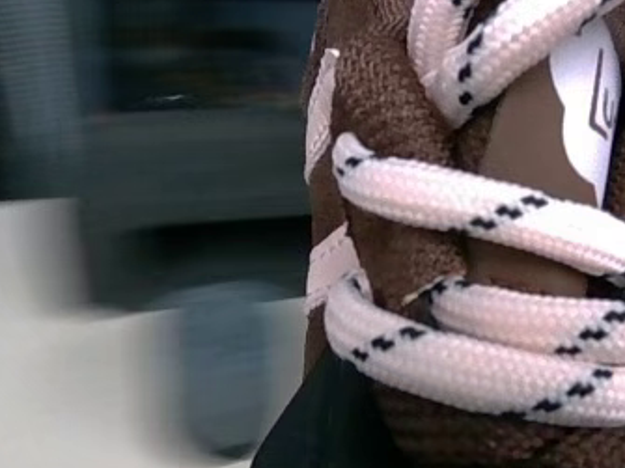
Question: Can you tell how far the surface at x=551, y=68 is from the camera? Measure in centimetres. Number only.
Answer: 6.0

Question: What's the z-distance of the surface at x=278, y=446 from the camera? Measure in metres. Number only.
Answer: 0.064

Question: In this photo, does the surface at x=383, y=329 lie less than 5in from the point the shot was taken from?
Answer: Yes.

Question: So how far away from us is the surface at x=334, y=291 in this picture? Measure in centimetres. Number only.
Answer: 6.7

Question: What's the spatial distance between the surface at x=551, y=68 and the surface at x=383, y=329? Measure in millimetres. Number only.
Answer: 26

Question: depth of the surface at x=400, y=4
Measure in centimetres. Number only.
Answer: 7.4

